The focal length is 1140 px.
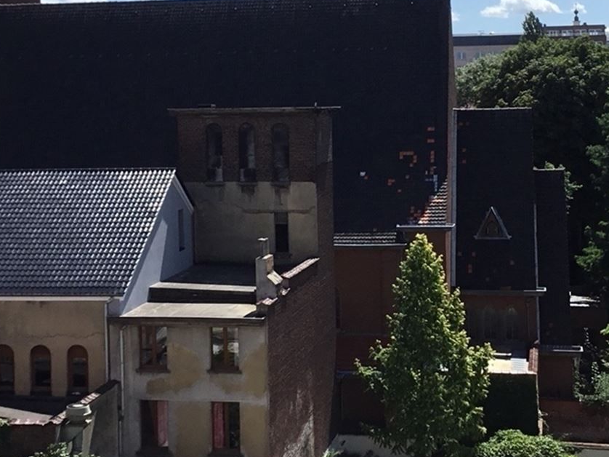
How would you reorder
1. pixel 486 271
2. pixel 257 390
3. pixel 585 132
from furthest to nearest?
pixel 585 132 > pixel 486 271 > pixel 257 390

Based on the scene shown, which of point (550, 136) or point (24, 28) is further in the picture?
point (550, 136)

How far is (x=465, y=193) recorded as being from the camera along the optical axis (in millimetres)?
41642

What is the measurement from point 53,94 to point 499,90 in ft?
90.0

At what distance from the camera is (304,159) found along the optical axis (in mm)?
34708

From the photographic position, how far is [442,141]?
40.0 meters

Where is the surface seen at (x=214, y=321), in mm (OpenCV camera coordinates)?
(-2281, 2311, 29065)

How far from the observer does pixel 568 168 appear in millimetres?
56182

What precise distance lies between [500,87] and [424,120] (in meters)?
22.6

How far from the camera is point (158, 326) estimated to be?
29361 millimetres

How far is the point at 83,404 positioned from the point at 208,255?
9531mm

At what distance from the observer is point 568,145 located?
187 feet

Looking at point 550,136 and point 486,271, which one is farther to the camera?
point 550,136

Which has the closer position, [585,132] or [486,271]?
[486,271]

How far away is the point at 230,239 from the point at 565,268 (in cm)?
1356

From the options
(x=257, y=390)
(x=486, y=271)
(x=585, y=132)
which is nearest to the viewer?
(x=257, y=390)

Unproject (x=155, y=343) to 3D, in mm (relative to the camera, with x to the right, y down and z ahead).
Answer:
(-3825, 2917, 29720)

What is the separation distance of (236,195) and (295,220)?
1983 mm

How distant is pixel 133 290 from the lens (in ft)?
97.8

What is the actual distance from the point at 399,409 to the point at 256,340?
5251 millimetres

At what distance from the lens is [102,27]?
44.4 metres

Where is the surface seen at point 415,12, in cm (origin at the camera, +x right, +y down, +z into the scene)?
(416, -810, 4213)

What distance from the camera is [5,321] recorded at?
29676mm
